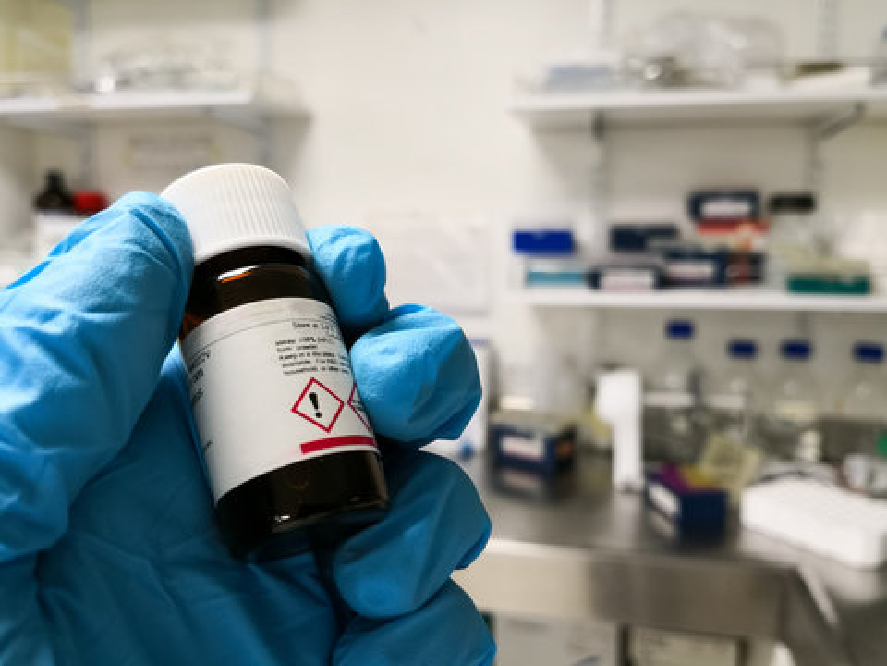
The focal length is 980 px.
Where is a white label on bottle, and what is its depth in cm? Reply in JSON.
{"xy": [272, 389], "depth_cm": 16.2}
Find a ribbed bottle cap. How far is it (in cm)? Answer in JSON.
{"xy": [237, 209], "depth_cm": 17.8}
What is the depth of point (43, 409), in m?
0.16
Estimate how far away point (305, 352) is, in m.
0.17
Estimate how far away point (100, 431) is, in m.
0.17
